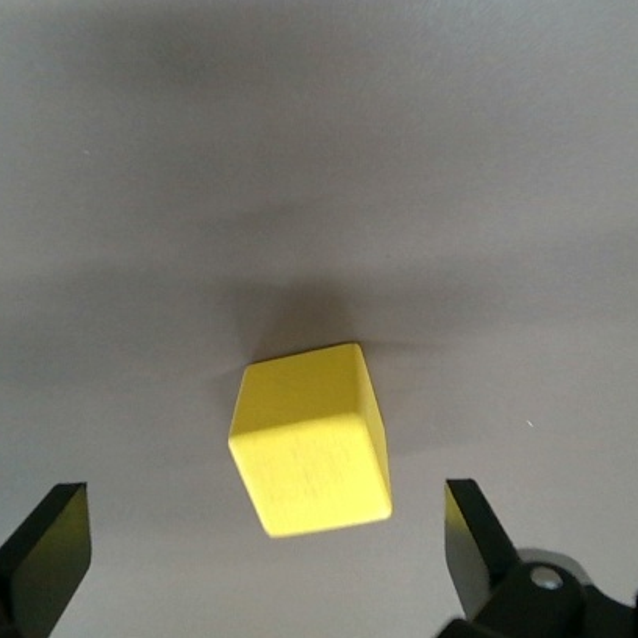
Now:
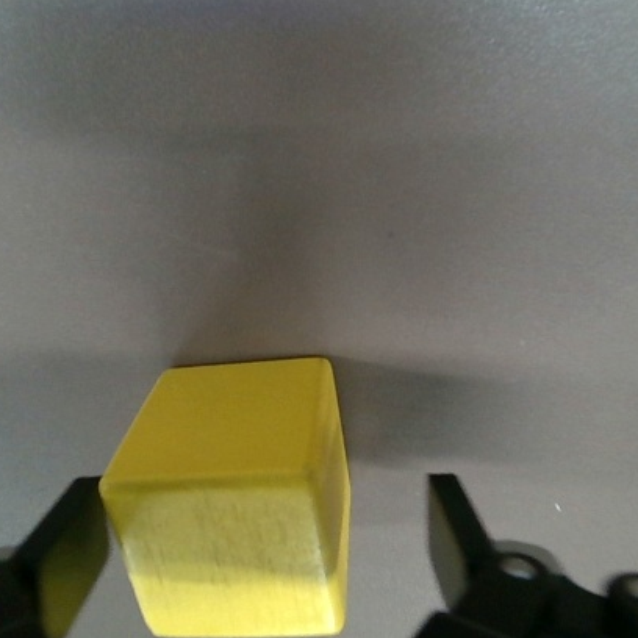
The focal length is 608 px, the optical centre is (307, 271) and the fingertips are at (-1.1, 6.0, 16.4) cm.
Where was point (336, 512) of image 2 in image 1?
[378, 440]
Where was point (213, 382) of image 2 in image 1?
[283, 369]
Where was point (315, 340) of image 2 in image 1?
[346, 331]
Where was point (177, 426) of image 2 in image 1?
[267, 400]
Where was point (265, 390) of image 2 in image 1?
[319, 370]
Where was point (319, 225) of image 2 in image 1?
[340, 257]
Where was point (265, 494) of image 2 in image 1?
[333, 433]
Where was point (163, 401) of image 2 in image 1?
[252, 385]
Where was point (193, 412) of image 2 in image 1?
[274, 390]
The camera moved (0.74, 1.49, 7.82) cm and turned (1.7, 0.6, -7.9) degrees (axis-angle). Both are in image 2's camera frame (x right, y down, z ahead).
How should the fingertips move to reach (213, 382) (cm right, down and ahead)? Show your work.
Match in image 1: (283, 369)
Lens distortion: small
Without the rotation = (283, 369) rotated by (-1.7, -0.6, 7.9) degrees = (262, 383)
Shift in x = 262 - 213 = 49 px
Pixels from centre = 262 - 307 = -45 px
Depth = (focal length · move right - pixels from centre · move ahead) / shift = (608 · 0.74 - (-45) · 7.82) / 49 = (449.92 - (-351.9)) / 49 = 801.82 / 49 = 16.4 cm
Right of the camera = (x - centre x) · depth / focal length = (213 - 307) · 16.4 / 608 = -2.5 cm
Down from the camera = (y - centre y) · depth / focal length = (382 - 271) · 16.4 / 608 = 3.0 cm
From the fingertips = (right, down, depth) - fingertips = (-2.5, 3.0, 16.4) - (-1.1, 6.0, 16.4) = (-1.4, -3.0, 0.0) cm
If I closed now, would that point be between the fingertips? no
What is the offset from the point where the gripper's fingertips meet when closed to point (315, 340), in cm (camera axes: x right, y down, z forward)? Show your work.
Match in image 1: (346, 331)
Lens distortion: small
Without the rotation = (346, 331) rotated by (-1.7, -0.6, 7.9) degrees = (330, 354)
Shift in x = 330 - 315 = 15 px
Pixels from centre = 330 - 307 = 23 px
Depth = (focal length · move right - pixels from centre · move ahead) / shift = (608 · 0.74 - 23 · 7.82) / 15 = (449.92 - 179.86) / 15 = 270.06 / 15 = 18.0 cm
Right of the camera = (x - centre x) · depth / focal length = (315 - 307) · 18.0 / 608 = 0.2 cm
Down from the camera = (y - centre y) · depth / focal length = (340 - 271) · 18.0 / 608 = 2.0 cm
From the fingertips = (right, down, depth) - fingertips = (0.2, 2.0, 18.0) - (-1.1, 6.0, 16.4) = (1.3, -4.0, 1.6) cm
If I closed now, would that point be between the fingertips? no
